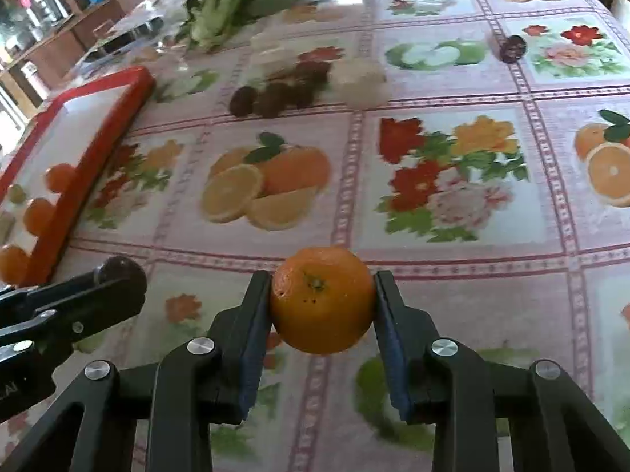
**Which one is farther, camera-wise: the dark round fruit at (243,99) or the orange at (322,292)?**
dark round fruit

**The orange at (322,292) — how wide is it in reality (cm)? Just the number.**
3.2

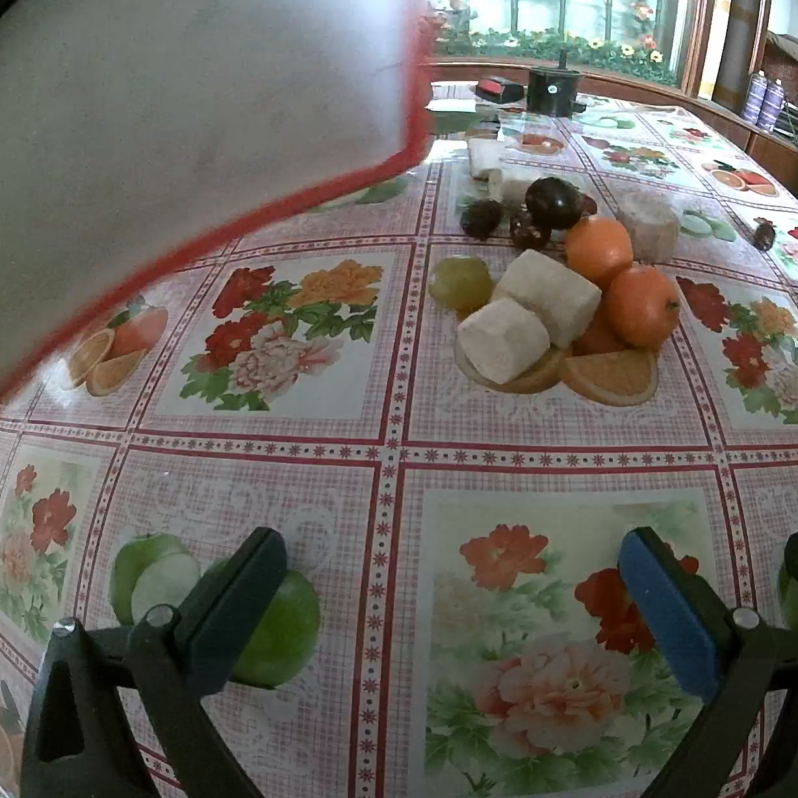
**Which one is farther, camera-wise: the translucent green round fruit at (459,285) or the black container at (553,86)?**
black container

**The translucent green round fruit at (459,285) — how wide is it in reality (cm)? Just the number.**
2.6

